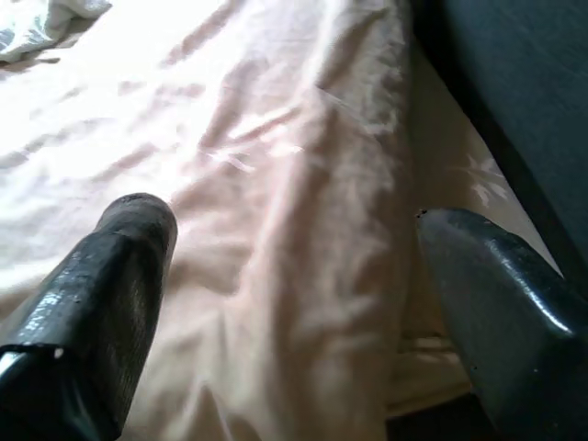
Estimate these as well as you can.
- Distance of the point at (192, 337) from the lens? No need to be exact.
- Depth: 7 inches.
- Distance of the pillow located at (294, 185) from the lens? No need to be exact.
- Depth: 9 inches.
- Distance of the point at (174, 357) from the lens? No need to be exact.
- Depth: 7 inches.
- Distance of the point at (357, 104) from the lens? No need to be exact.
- Depth: 11 inches.
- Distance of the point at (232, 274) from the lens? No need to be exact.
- Depth: 8 inches.
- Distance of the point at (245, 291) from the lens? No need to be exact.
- Depth: 8 inches.
